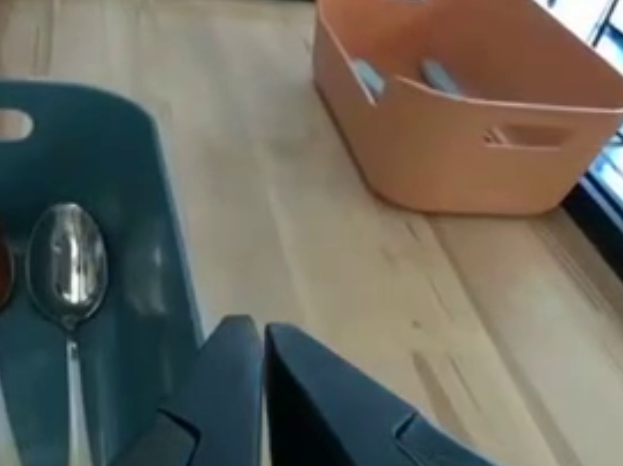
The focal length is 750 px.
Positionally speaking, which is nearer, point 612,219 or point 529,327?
point 529,327

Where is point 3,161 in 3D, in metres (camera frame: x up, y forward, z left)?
(0.030, 0.302, 0.131)

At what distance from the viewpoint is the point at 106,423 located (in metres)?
0.265

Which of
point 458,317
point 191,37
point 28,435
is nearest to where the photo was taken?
point 28,435

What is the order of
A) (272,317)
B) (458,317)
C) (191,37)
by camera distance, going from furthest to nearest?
(191,37) > (458,317) > (272,317)

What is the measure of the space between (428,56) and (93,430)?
398 millimetres

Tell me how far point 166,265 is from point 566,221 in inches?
11.20

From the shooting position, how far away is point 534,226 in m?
0.444

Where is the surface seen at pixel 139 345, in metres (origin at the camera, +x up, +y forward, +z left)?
(-0.042, 0.273, 0.065)

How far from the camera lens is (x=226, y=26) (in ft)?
1.874

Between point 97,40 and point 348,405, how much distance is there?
48.1cm

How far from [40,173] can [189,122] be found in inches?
5.91

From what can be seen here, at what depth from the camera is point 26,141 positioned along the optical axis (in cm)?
30.0

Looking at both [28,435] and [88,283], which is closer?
[28,435]

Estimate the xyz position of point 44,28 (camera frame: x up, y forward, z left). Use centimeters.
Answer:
(14.4, 50.2, 18.8)

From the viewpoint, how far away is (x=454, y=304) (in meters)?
0.373

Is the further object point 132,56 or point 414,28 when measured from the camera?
point 414,28

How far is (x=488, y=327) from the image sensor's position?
1.199 ft

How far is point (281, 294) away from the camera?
13.74 inches

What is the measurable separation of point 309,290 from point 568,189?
0.572ft

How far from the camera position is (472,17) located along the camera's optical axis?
0.547 meters

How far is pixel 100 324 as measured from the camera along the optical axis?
29.6 cm

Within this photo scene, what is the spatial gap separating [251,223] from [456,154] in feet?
0.361
